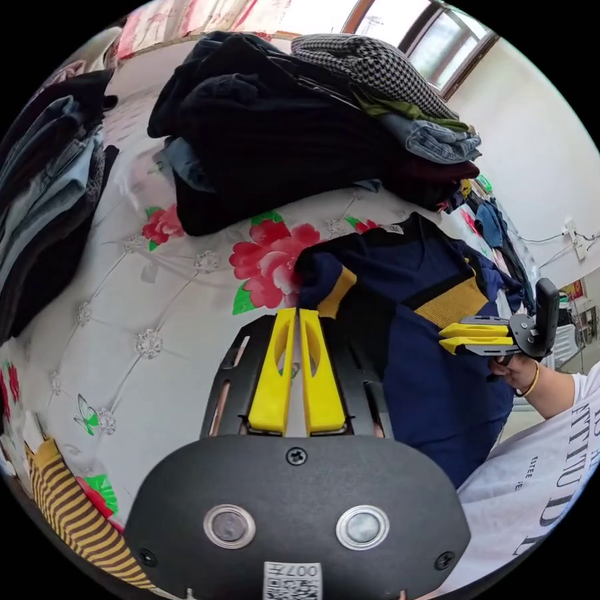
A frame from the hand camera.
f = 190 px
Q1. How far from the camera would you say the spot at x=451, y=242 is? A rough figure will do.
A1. Roughly 33 centimetres.

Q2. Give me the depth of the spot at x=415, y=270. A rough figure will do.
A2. Roughly 27 centimetres.

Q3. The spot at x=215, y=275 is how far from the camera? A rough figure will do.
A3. Roughly 19 centimetres.

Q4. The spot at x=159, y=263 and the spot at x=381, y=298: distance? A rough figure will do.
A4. Roughly 27 centimetres.

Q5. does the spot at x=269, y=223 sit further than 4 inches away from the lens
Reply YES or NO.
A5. YES.

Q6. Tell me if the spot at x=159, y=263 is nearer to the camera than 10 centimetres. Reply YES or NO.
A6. NO.

